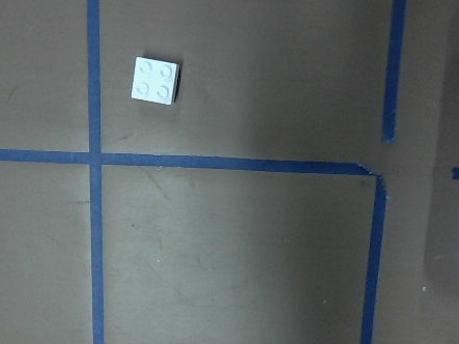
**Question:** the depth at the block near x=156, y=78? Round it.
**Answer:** 14 inches.

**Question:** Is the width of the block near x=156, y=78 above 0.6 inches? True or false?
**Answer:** True.

